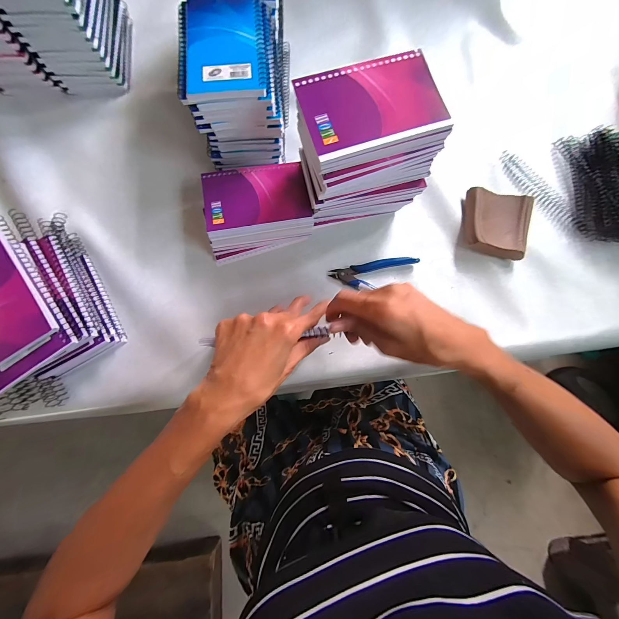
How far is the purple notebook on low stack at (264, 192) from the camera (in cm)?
33.6
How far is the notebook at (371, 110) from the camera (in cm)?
24.8
